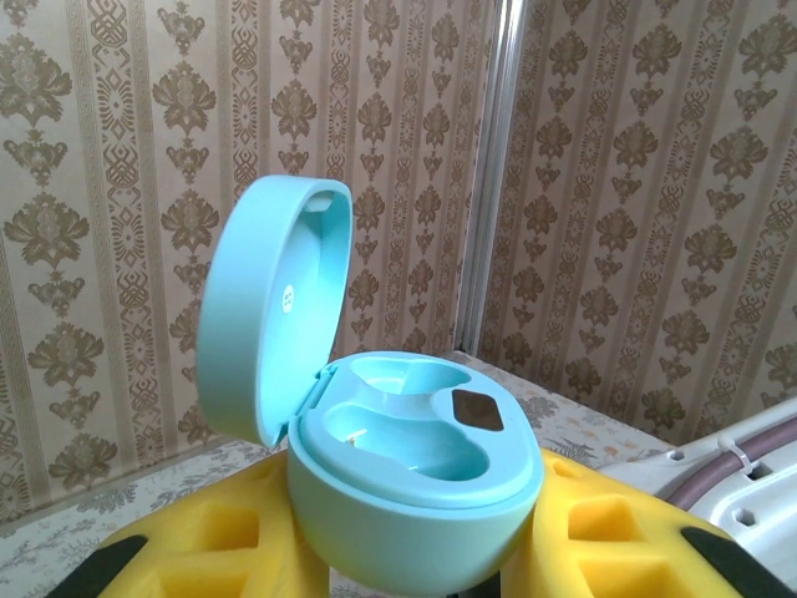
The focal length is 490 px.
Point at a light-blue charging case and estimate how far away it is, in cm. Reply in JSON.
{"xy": [414, 498], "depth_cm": 5.8}
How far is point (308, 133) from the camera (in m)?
0.653
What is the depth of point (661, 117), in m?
0.726
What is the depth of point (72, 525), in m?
0.500
